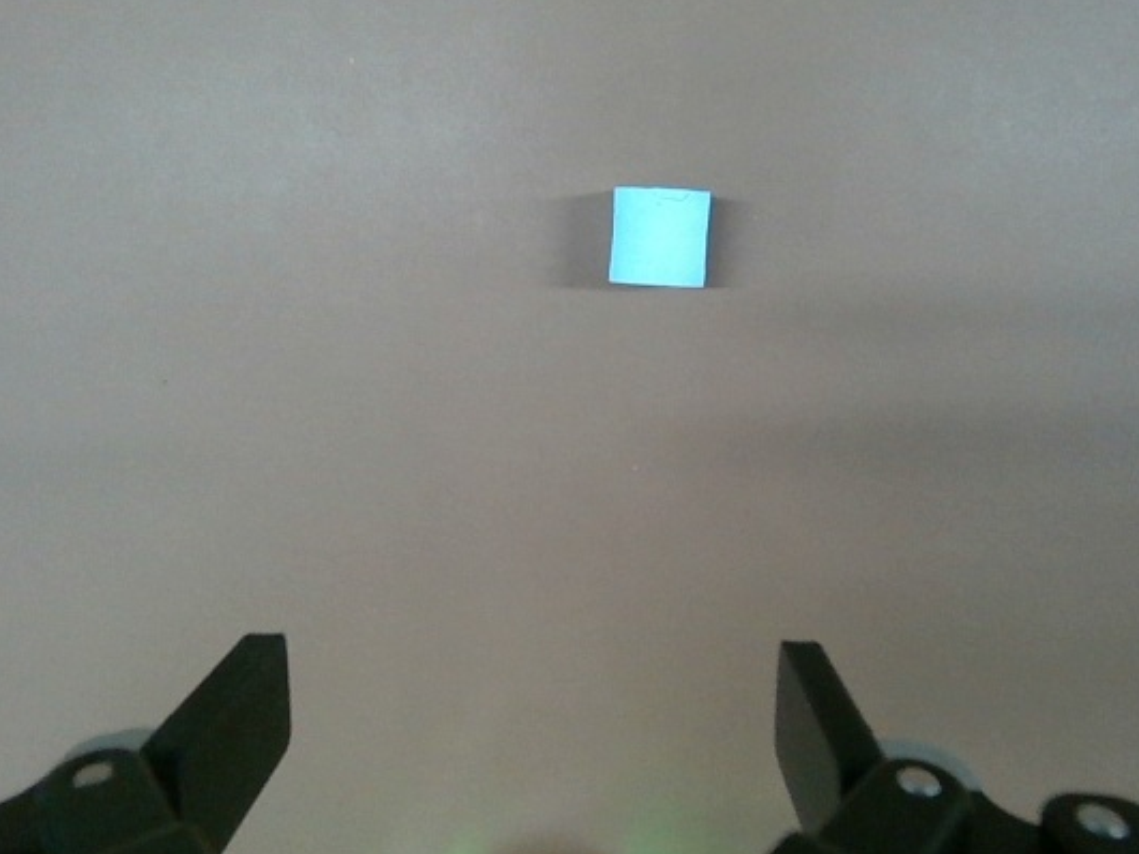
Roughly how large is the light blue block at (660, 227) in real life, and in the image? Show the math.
Physical span ≈ 5.8 cm
Edge pixels: (657, 284), (663, 190)
Apparent span = sqrt((663 - 657)^2 + (284 - 190)^2) = 94 px
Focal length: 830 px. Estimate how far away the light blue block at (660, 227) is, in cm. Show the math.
Depth = focal length * physical span / apparent span = 830 * 5.8 / 94 = 51.2 cm
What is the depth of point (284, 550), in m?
0.632
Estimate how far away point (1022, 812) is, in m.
0.647
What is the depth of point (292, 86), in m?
0.571
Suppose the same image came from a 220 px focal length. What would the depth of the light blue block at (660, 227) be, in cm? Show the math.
Depth = focal length * physical span / apparent span = 220 * 5.8 / 94 = 13.6 cm
